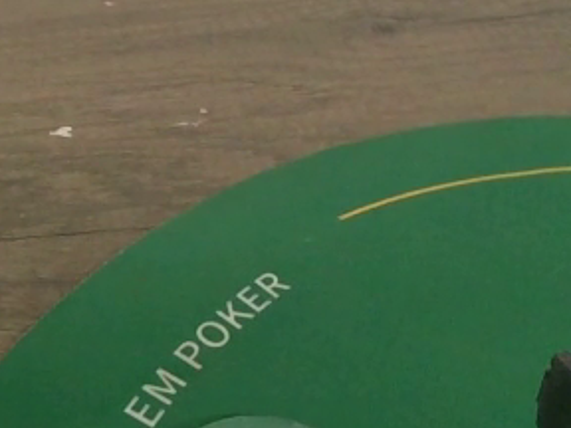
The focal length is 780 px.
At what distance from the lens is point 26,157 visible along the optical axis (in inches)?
12.49

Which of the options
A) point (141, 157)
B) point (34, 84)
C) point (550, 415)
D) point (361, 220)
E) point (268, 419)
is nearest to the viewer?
point (550, 415)

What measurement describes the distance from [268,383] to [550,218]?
0.419 feet

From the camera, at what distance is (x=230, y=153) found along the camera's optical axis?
326mm

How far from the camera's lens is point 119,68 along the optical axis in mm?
374

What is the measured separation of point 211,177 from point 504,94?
14.5 cm

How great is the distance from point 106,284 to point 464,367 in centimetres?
11.6

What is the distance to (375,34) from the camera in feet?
1.337

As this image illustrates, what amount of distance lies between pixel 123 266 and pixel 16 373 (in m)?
0.054

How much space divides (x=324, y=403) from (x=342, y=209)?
0.087m

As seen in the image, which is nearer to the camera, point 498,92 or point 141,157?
point 141,157

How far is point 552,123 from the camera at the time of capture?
0.347 meters

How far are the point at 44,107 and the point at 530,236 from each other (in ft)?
0.692

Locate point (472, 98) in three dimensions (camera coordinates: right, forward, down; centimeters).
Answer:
(8.4, 36.3, -5.3)

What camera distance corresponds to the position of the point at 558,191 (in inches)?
12.29

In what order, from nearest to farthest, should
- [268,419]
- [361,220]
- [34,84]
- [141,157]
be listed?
[268,419]
[361,220]
[141,157]
[34,84]

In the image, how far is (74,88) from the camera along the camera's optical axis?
360 mm

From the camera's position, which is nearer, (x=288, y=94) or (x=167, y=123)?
(x=167, y=123)

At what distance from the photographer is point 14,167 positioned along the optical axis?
1.025 feet

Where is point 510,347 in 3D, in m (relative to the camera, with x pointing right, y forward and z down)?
(0.067, 0.254, 0.040)

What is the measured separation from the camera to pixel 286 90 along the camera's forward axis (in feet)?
1.194

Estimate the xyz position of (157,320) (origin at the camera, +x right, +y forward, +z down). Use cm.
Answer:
(-4.2, 25.3, 3.4)

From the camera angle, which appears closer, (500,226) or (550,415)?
(550,415)
